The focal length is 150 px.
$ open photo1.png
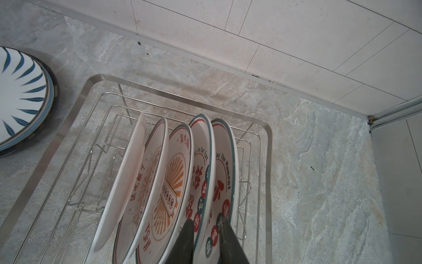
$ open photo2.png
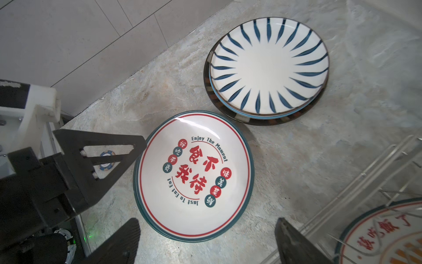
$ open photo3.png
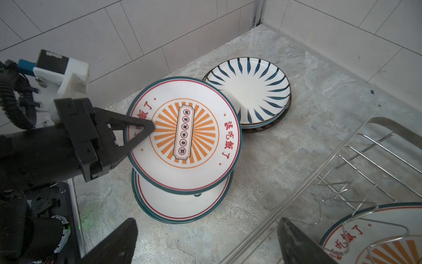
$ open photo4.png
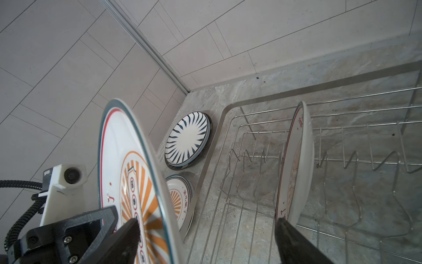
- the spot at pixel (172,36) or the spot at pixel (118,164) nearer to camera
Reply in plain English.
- Of the two, the spot at pixel (172,36) and the spot at pixel (118,164), the one nearest the camera is the spot at pixel (118,164).
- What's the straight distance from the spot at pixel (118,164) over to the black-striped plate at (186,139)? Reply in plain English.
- The spot at pixel (118,164) and the black-striped plate at (186,139) sit about 392 millimetres from each other.
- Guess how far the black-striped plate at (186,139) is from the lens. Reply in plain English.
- Judging by eye, the black-striped plate at (186,139) is 534 millimetres from the camera.
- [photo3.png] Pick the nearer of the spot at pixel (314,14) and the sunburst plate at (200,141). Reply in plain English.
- Of the spot at pixel (314,14) and the sunburst plate at (200,141), nearest the camera position is the sunburst plate at (200,141).
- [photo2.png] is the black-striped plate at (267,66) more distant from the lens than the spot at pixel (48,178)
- Yes.
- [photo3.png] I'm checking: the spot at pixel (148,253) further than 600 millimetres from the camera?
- No.
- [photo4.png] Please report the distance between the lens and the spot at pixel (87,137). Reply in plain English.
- The range from the camera to the spot at pixel (87,137) is 558 millimetres.
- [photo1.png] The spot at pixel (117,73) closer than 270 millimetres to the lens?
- No.
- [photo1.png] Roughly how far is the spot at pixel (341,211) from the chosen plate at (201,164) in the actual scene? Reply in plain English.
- As the crow flies, the spot at pixel (341,211) to the chosen plate at (201,164) is 416 millimetres.
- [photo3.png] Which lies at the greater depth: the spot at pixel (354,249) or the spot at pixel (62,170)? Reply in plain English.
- Between the spot at pixel (354,249) and the spot at pixel (62,170), the more distant from the lens is the spot at pixel (354,249).
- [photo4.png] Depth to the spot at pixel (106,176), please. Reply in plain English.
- The picture puts the spot at pixel (106,176) at a depth of 169 millimetres.
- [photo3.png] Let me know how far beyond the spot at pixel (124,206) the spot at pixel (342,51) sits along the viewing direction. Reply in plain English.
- The spot at pixel (342,51) is farther from the camera than the spot at pixel (124,206) by 95 millimetres.
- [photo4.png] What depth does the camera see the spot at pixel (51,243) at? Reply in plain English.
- The spot at pixel (51,243) is at a depth of 172 millimetres.
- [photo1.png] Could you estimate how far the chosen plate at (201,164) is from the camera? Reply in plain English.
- The chosen plate at (201,164) appears at a camera distance of 154 millimetres.
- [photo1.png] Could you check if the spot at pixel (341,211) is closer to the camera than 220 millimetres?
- No.
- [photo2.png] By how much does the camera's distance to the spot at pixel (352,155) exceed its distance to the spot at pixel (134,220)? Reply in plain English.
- The distance from the camera to the spot at pixel (352,155) exceeds that to the spot at pixel (134,220) by 148 millimetres.
